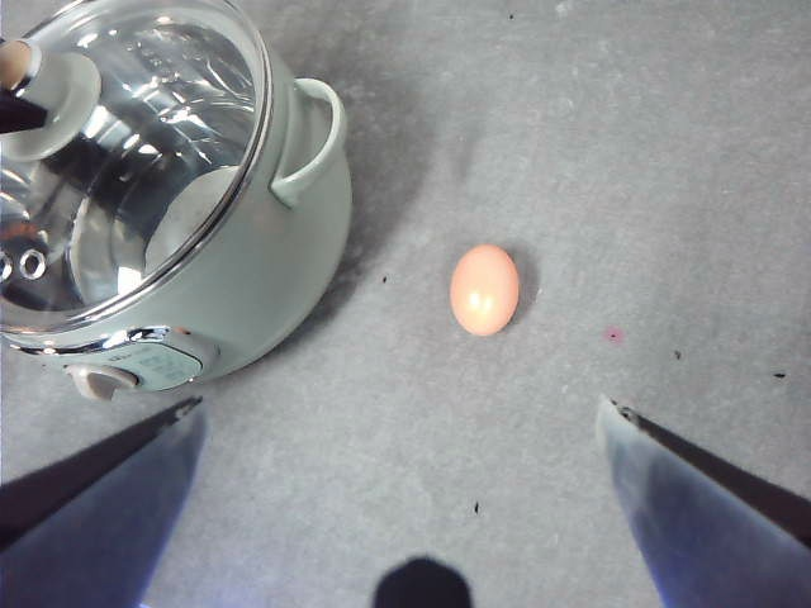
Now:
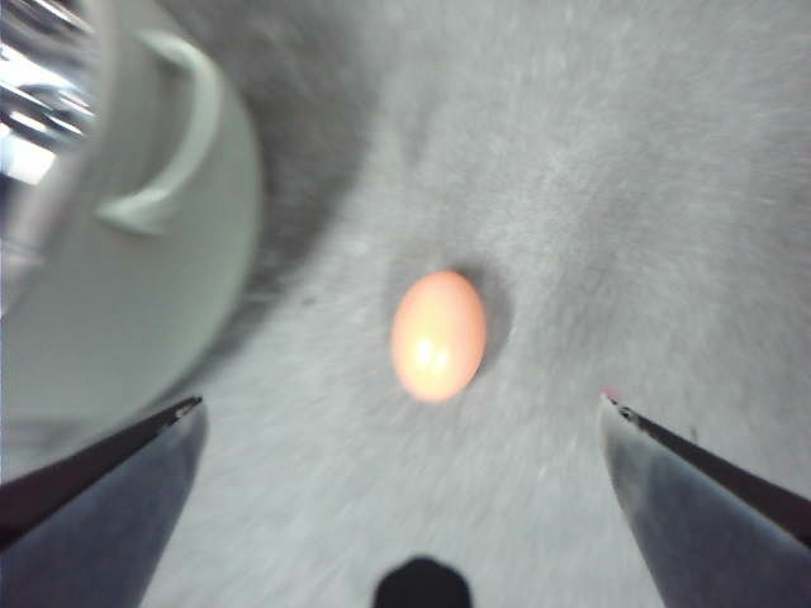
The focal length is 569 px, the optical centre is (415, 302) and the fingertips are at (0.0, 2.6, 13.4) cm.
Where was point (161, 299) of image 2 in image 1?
[293, 259]
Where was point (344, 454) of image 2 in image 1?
[414, 385]
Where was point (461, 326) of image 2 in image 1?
[502, 280]
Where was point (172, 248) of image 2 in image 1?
[303, 225]
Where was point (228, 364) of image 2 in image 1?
[323, 326]
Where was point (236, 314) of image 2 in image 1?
[329, 291]
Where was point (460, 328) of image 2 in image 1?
[501, 282]
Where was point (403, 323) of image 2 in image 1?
[458, 281]
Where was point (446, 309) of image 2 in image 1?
[490, 268]
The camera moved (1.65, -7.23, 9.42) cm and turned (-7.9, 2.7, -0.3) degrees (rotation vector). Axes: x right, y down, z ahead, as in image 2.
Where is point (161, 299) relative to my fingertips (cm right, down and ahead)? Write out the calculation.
Same point in image 1: (293, 259)
Lens distortion: small
With the camera's turn undone = (293, 259) rotated by (7.9, -2.7, 0.3) degrees = (262, 177)
Shift in y = 177 - 299 = -122 px
Pixels from centre = 177 - 302 = -125 px
Depth = (focal length * move down - pixels from centre * move ahead) / shift = (569 * (-7.23) - (-125) * 9.42) / (-122) = (-4113.87 - (-1177.5)) / (-122) = -2936.37 / (-122) = 24.1 cm
Right of the camera = (x - centre x) * depth / focal length = (161 - 415) * 24.1 / 569 = -10.8 cm
Down from the camera = (y - centre y) * depth / focal length = (299 - 302) * 24.1 / 569 = -0.1 cm
From the fingertips = (right, down, depth) - fingertips = (-10.8, -0.1, 24.1) - (0.0, 2.6, 13.4) = (-10.8, -2.7, 10.7) cm
Is that point where the fingertips would close? no
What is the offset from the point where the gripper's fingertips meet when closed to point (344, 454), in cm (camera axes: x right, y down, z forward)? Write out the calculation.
Same point in image 1: (414, 385)
Lens distortion: small
With the camera's turn undone = (414, 385) rotated by (7.9, -2.7, 0.3) degrees = (387, 306)
Shift in y = 306 - 454 = -148 px
Pixels from centre = 306 - 302 = 4 px
Depth = (focal length * move down - pixels from centre * move ahead) / shift = (569 * (-7.23) - 4 * 9.42) / (-148) = (-4113.87 - 37.68) / (-148) = -4151.55 / (-148) = 28.1 cm
Right of the camera = (x - centre x) * depth / focal length = (344 - 415) * 28.1 / 569 = -3.5 cm
Down from the camera = (y - centre y) * depth / focal length = (454 - 302) * 28.1 / 569 = 7.5 cm
From the fingertips = (right, down, depth) - fingertips = (-3.5, 7.5, 28.1) - (0.0, 2.6, 13.4) = (-3.5, 4.9, 14.7) cm
Is that point where the fingertips would close? no
